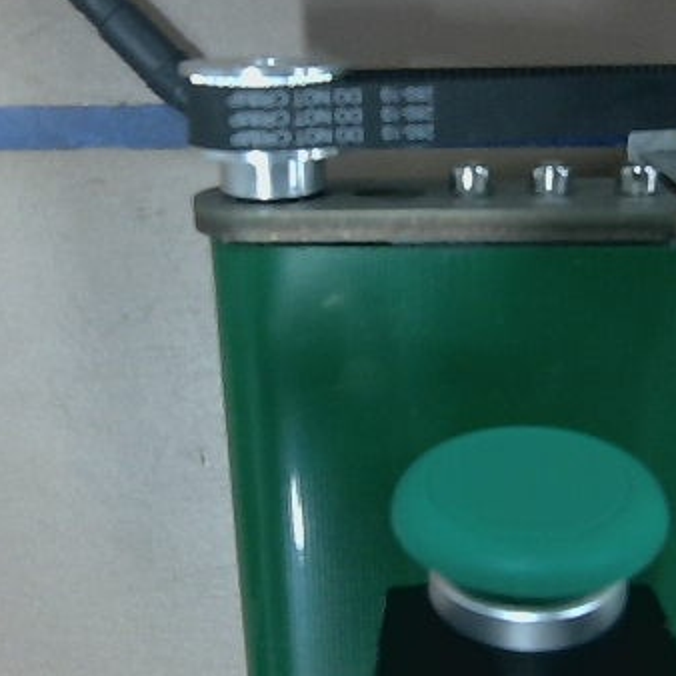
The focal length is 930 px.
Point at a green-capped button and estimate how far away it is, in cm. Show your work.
Position in the image: (523, 513)
Opposite edges: (393, 513), (667, 513)
Size in the image = 667 − 393 = 274 px
Real size ≈ 4.2 cm
Distance = focal length × real size / size in the image = 930 × 4.2 / 274 = 14.3 cm
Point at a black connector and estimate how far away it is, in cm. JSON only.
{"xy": [123, 23], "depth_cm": 20.3}
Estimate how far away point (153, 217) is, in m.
0.223
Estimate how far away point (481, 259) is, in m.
0.153
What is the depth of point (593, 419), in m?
0.164
